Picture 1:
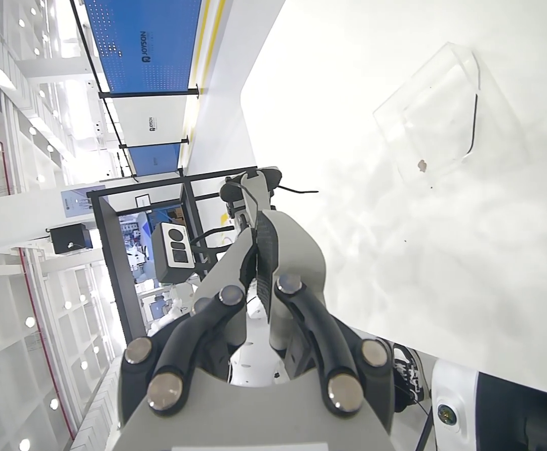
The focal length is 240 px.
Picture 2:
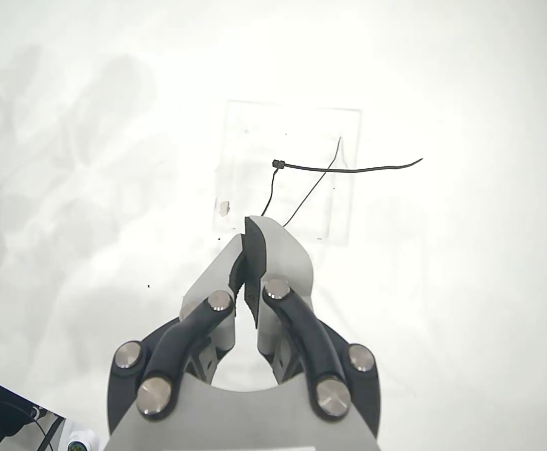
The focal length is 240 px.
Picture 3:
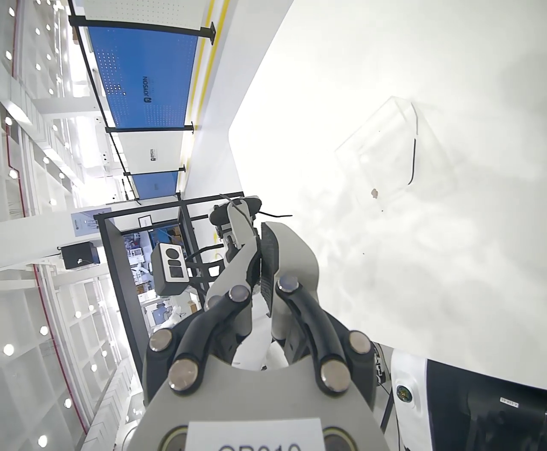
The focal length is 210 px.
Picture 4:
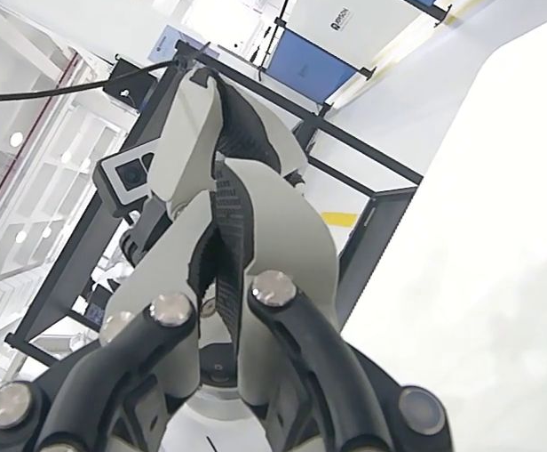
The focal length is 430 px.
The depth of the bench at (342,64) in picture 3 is 0.9 feet.
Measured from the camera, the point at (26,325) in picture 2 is 0.7 feet away.
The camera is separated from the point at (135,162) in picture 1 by 12.8 feet.
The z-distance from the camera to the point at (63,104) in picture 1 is 13.5 feet.
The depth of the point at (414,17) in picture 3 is 0.6 feet.
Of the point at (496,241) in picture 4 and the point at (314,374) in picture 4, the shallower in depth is the point at (314,374) in picture 4.
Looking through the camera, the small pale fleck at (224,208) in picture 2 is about 0.7 feet away.
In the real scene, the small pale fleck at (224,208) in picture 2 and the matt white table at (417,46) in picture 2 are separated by 0.7 feet, point to point.
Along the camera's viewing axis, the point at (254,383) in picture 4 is 0.3 feet out.
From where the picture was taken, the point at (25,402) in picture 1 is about 9.1 feet away.
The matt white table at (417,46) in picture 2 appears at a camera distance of 0.7 feet.
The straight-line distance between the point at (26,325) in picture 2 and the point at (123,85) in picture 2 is 0.8 feet.
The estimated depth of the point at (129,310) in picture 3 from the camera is 2.7 feet.
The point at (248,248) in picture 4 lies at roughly 0.3 feet from the camera.
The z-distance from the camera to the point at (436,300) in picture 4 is 1.5 feet.
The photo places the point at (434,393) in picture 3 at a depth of 1.4 feet.
